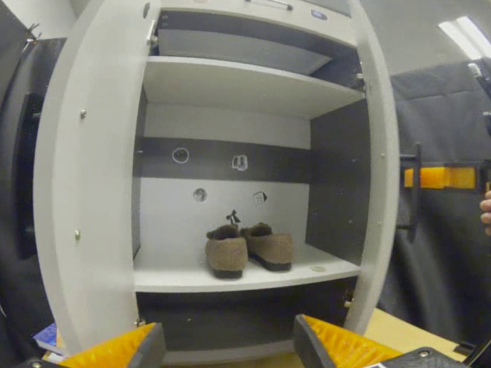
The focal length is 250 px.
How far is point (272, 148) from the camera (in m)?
0.704
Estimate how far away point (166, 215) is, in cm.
65.1
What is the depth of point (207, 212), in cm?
67.3
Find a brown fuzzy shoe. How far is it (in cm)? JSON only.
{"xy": [226, 244], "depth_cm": 45.5}
